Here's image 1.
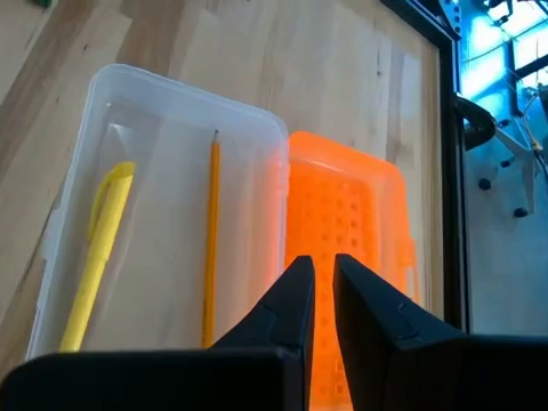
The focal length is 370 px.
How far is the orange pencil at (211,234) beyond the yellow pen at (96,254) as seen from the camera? The orange pencil at (211,234) sits 4.3 centimeters further back.
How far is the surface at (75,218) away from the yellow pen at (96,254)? I get 2.5 centimeters.
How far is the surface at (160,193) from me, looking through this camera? That's 25.4 centimeters.
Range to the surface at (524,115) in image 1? Maybe 263.8 centimeters.
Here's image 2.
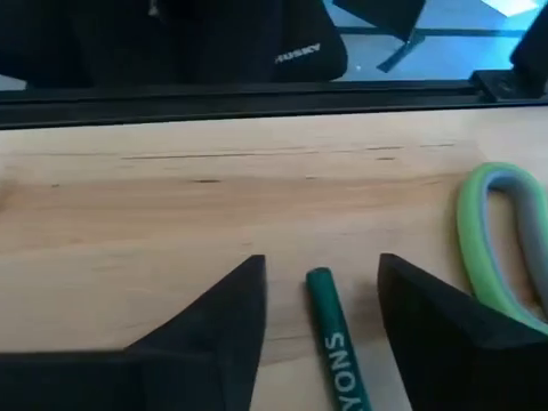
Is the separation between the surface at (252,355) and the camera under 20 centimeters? yes
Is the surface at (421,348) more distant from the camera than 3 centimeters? yes
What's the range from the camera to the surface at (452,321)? About 6.4 centimeters from the camera.
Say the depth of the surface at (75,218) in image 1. It's roughly 22.3 centimeters from the lens.
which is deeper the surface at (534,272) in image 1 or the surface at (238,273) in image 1 The surface at (534,272) in image 1, it's more distant.
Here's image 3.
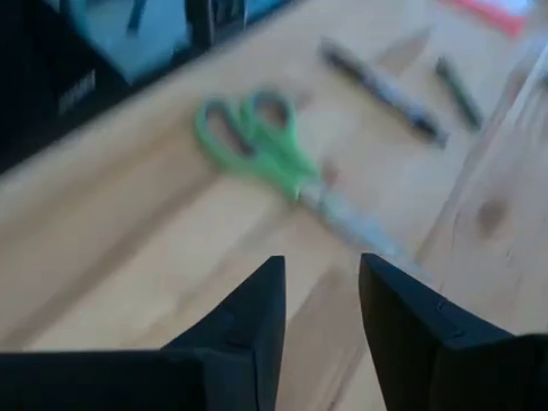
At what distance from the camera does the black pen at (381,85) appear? It's about 31.4 centimeters away.
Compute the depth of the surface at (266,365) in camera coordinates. 7.0 centimeters.
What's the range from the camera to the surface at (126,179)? Roughly 23.3 centimeters.
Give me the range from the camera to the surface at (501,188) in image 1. That's 222.2 centimeters.
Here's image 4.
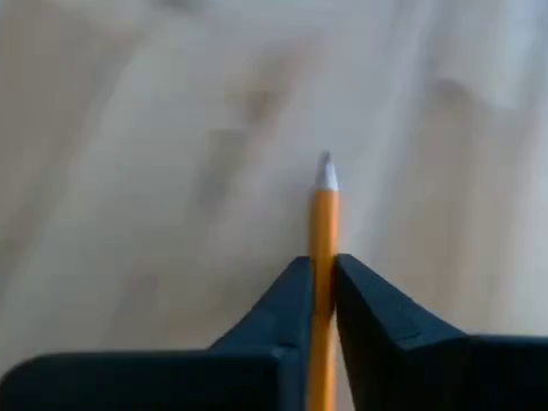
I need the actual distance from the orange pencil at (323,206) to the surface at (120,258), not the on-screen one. About 6.2 centimeters.
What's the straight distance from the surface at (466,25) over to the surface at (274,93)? Around 9.8 centimeters.
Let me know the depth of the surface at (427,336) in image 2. Close to 7.3 centimeters.
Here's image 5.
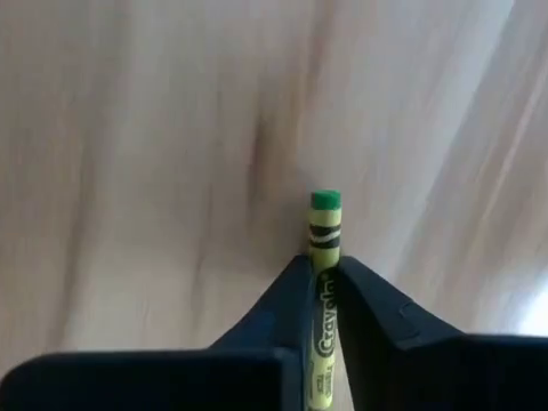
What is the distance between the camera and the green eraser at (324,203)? I'd say 10.1 centimeters.
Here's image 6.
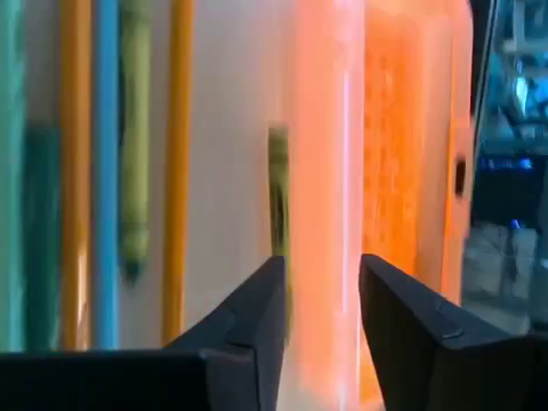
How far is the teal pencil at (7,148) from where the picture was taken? 9.2 centimeters.
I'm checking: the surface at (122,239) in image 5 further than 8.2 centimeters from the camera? yes
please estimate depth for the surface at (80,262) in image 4 It's roughly 10.3 centimeters from the lens.
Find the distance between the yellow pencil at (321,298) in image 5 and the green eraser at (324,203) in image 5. That's roughly 2.7 centimeters.
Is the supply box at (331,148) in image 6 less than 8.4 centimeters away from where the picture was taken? no
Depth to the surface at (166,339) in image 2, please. Looks like 6.1 centimeters.
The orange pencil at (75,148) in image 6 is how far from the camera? 10.3 centimeters, roughly.
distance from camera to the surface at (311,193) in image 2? Roughly 12.1 centimeters.
